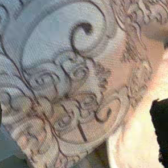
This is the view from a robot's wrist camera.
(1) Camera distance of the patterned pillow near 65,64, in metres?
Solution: Estimated at 0.165 metres.
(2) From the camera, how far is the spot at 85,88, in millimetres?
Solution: It's about 184 millimetres away.
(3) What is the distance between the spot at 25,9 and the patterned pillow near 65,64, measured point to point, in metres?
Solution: The distance is about 0.047 metres.
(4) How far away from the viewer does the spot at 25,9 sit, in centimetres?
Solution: Roughly 14.0 centimetres from the viewpoint.
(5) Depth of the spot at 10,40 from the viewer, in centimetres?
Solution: Depth: 14.5 centimetres.
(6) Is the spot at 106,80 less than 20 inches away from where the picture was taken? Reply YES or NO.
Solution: YES
